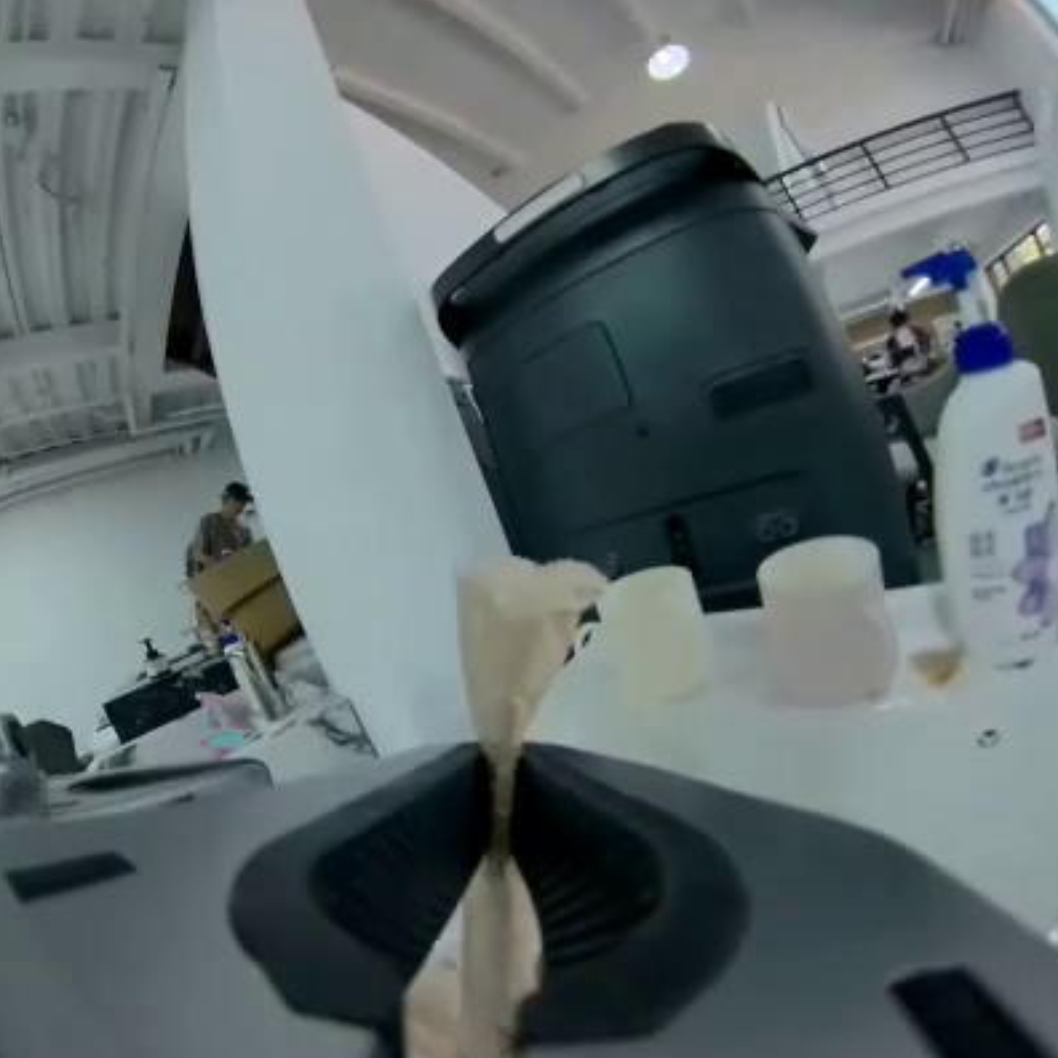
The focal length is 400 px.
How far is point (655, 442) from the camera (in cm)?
46.8
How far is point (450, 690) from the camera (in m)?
0.458
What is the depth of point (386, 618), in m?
0.424
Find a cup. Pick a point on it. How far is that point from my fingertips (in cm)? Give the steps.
Where the fingertips would meet: at (480, 729), depth ≈ 10.7 cm
Cup: at (650, 613), depth ≈ 30.2 cm
Ahead = object depth - fingertip depth = 30.2 - 10.7 = 19.5 cm
Right of the fingertips ≈ 12.0 cm
Down from the fingertips ≈ 0.4 cm
Total distance = sqrt(ahead^2 + right^2 + down^2) = sqrt(19.5^2 + 12.0^2 + 0.4^2) = 22.9 cm
